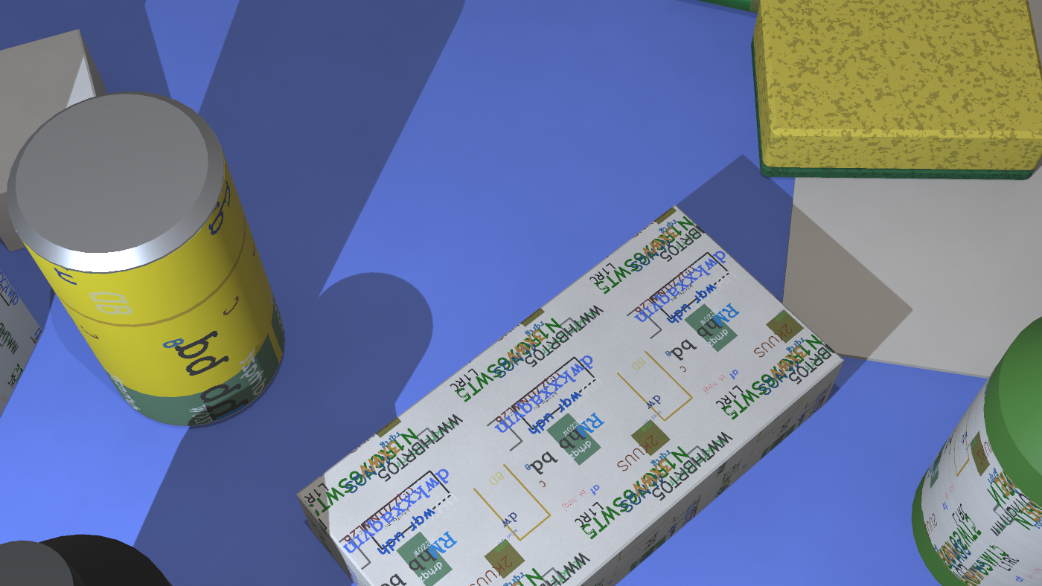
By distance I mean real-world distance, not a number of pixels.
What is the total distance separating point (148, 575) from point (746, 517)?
0.214 metres

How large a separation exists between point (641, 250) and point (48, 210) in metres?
0.204

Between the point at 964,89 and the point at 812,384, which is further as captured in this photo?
the point at 964,89

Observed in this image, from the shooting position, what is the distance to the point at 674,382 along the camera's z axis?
1.553 feet

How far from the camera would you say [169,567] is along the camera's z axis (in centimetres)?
48.4

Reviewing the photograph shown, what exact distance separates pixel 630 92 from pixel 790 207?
85 millimetres

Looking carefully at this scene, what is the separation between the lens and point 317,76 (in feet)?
1.927

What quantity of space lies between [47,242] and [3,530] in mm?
138

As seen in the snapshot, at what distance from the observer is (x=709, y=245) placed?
500mm

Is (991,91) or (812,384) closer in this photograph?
(812,384)

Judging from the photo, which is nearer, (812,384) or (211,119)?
(812,384)

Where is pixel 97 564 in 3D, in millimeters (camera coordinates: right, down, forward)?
(-113, 72, 367)

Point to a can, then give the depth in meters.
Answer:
(150, 253), 0.407 meters

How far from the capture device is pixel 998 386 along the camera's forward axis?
1.305 feet

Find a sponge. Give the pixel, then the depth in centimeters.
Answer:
(897,89), 53.9 centimeters

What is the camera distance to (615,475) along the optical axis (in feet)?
1.501

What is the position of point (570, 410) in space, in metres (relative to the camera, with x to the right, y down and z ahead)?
(0.017, 0.040, 0.469)

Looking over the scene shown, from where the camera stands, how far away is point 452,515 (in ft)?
1.481

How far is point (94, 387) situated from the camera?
0.518 meters
